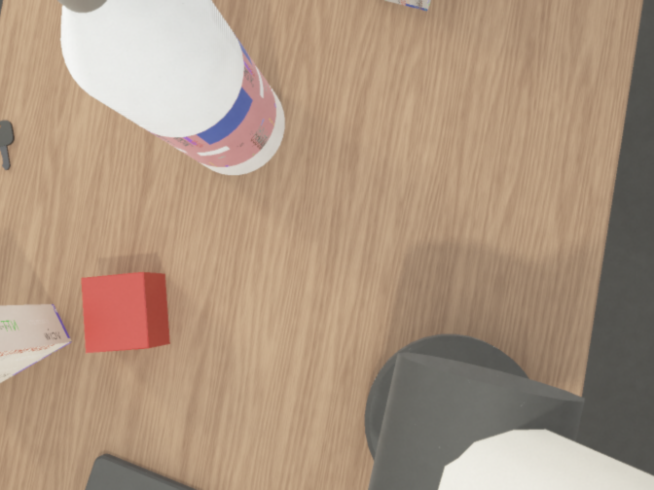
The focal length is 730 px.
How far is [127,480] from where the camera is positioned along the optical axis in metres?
0.61

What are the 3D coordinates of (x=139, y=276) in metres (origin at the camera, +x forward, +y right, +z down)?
(0.575, -0.150, 0.025)

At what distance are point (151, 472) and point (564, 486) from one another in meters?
0.41

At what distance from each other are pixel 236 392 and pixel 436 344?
17.5cm

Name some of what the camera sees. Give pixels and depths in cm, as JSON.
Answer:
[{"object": "key", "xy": [2, 139], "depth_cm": 65.1}]

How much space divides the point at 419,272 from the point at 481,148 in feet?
0.37

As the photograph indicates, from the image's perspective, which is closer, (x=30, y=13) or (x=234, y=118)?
(x=234, y=118)

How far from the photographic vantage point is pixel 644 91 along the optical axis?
1.22 meters

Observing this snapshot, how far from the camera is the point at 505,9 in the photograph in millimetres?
609

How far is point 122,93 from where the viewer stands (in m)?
0.39

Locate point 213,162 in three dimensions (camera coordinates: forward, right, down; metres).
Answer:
(0.567, -0.089, -0.065)

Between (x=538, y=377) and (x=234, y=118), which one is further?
(x=538, y=377)

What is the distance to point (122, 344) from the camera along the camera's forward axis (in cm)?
57.3

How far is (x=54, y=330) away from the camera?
24.15 inches

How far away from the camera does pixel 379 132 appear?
2.017 feet

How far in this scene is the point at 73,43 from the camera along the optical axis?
0.37 metres

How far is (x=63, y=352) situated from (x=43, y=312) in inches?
1.76
